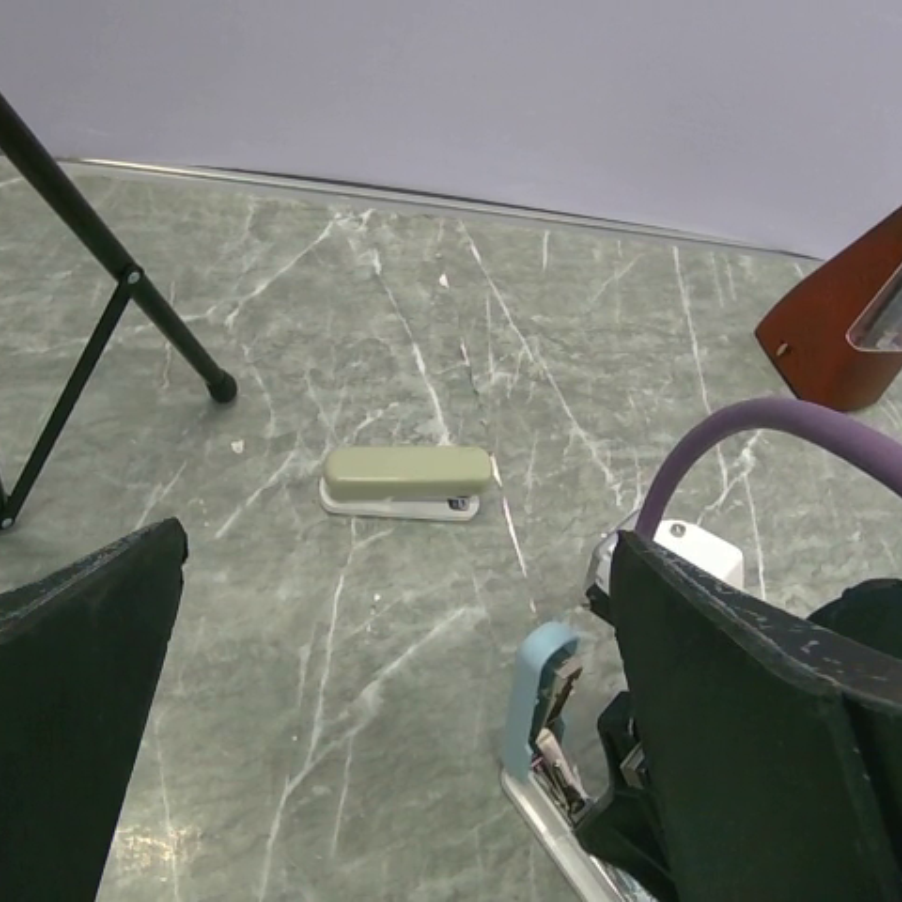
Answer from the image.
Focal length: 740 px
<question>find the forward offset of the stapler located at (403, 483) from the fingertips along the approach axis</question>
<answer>The fingertips would come level with the stapler located at (403, 483) after a forward move of 191 mm.</answer>
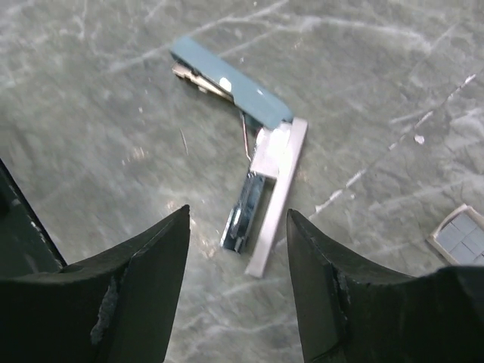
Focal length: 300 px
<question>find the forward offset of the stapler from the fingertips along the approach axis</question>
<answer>The fingertips would come level with the stapler after a forward move of 77 mm.</answer>
